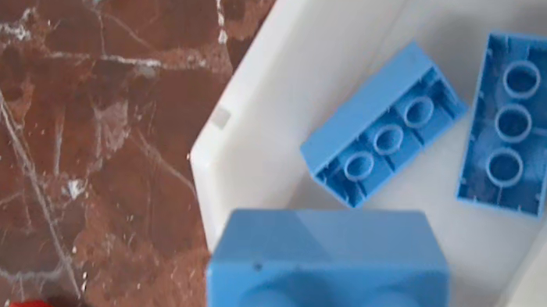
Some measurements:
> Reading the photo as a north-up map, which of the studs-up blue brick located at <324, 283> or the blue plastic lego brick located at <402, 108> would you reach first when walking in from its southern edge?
The studs-up blue brick.
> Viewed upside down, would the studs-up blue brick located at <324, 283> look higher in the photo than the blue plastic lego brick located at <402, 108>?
Yes.
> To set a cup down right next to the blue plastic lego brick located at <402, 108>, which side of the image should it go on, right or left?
Right.
